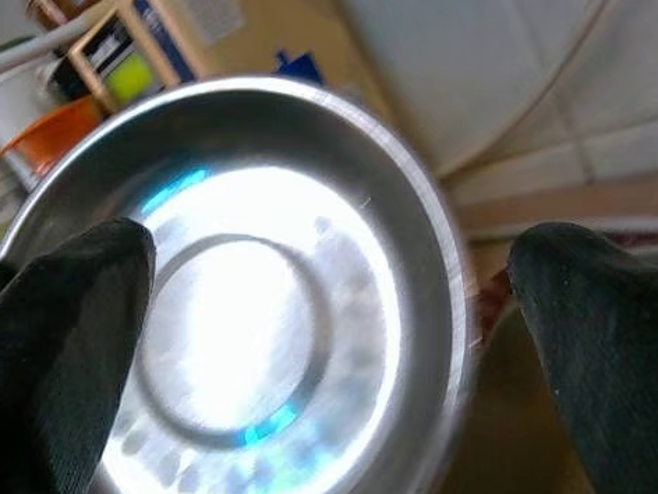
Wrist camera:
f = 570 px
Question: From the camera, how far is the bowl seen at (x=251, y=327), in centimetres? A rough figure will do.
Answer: I'd estimate 20 centimetres.

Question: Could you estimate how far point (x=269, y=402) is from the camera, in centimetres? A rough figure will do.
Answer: That's 19 centimetres.

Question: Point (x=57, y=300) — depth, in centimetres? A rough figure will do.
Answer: The camera is 7 centimetres from point (x=57, y=300).

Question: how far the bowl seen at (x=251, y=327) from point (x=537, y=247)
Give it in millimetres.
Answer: Close to 126 millimetres.

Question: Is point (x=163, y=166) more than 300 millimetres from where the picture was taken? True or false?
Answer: False.

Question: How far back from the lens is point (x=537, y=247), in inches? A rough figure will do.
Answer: Its depth is about 4 inches.

